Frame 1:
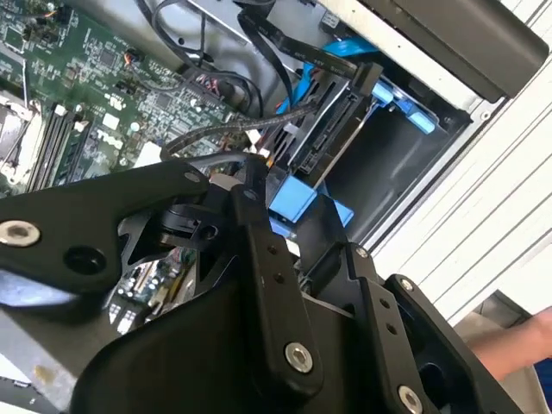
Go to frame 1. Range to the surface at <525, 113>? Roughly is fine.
Roughly 34 centimeters from the viewpoint.

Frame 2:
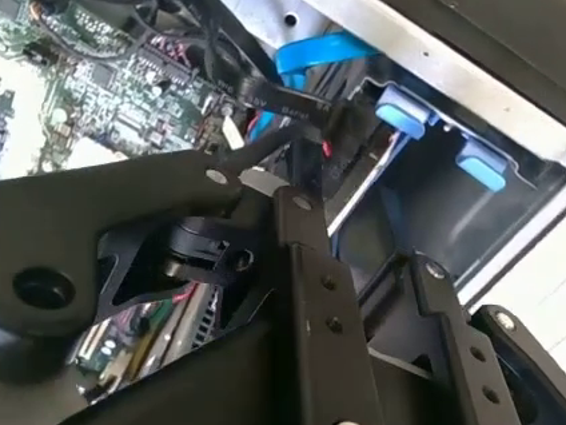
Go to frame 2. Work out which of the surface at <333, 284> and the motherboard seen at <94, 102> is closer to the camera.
The surface at <333, 284> is closer.

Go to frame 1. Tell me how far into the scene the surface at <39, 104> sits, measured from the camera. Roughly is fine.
The surface at <39, 104> sits about 32 centimeters away.

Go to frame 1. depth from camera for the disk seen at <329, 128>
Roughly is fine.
Around 21 centimeters.

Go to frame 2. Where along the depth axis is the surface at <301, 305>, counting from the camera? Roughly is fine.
9 centimeters, roughly.

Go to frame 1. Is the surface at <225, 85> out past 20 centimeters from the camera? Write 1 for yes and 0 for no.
1

